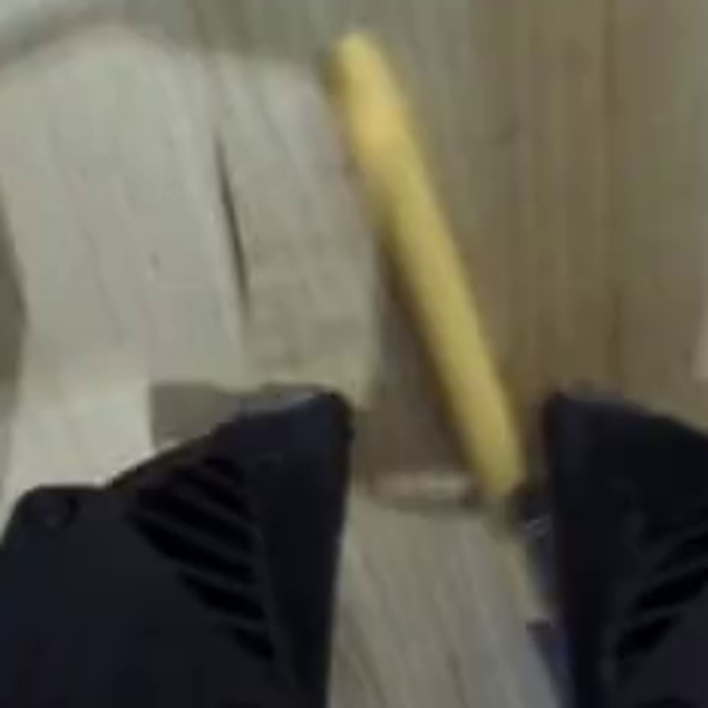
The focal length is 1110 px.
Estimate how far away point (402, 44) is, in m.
0.184
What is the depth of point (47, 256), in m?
0.195
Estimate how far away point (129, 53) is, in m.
0.183
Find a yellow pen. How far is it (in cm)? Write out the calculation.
Position in the image: (426, 271)
Edges: (345, 34), (508, 499)
Size in the image = √((508 - 345)² + (499 - 34)²) = 493 px
Real size ≈ 8.9 cm
Distance = focal length · real size / size in the image = 1110 · 8.9 / 493 = 20.0 cm
